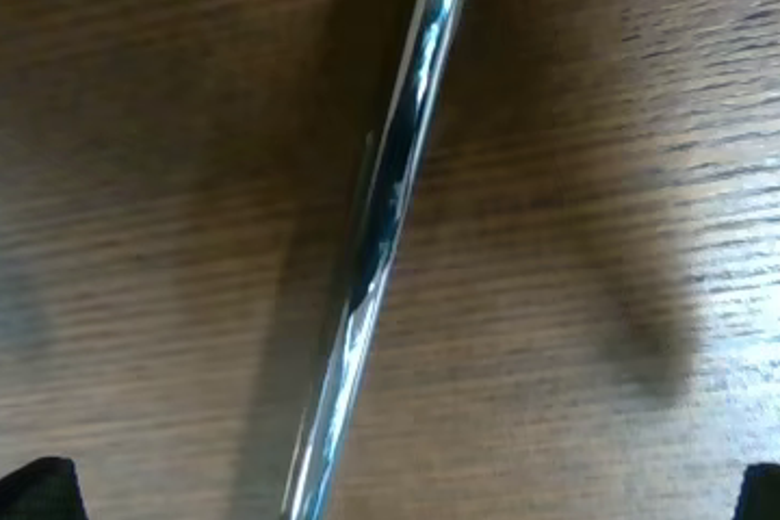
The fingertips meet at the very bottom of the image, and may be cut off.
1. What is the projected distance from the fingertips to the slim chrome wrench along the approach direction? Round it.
Around 2 cm to go.
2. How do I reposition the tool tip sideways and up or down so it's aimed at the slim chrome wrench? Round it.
0 cm left and 4 cm up, roughly.
